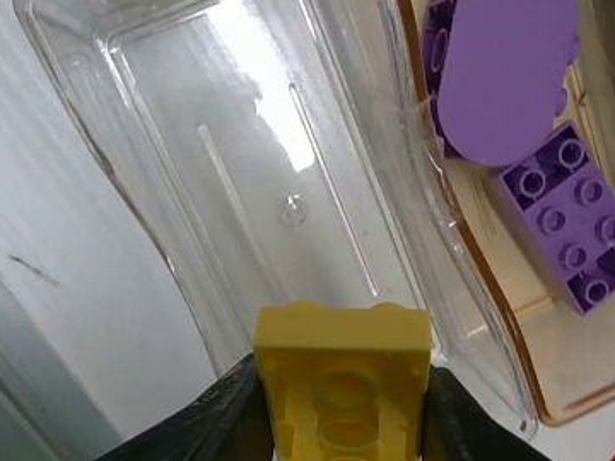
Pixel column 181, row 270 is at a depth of twenty-three centimetres.
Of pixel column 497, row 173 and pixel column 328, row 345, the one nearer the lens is pixel column 328, row 345.
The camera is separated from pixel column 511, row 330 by eighteen centimetres.
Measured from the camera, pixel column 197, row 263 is twenty-three centimetres away.
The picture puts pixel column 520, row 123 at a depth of twenty centimetres.
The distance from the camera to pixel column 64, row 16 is eighteen centimetres.
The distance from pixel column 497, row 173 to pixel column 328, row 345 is thirteen centimetres.
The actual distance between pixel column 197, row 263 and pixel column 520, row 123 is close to twelve centimetres.
